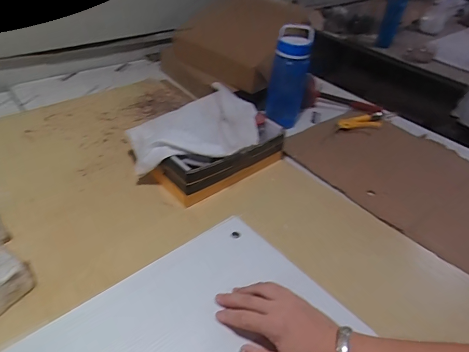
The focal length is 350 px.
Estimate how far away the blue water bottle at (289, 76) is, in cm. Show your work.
Opposite edges: (300, 24), (280, 126)
Physical size ≈ 29.9 cm
Apparent size = sqrt((300 - 280)^2 + (126 - 24)^2) = 104 px
Depth = focal length * physical size / apparent size = 350 * 29.9 / 104 = 100.6 cm
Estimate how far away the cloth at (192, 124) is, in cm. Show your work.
Opposite edges: (129, 141), (256, 109)
Physical size ≈ 30.7 cm
Apparent size = sqrt((256 - 129)^2 + (141 - 109)^2) = 131 px
Depth = focal length * physical size / apparent size = 350 * 30.7 / 131 = 82.0 cm
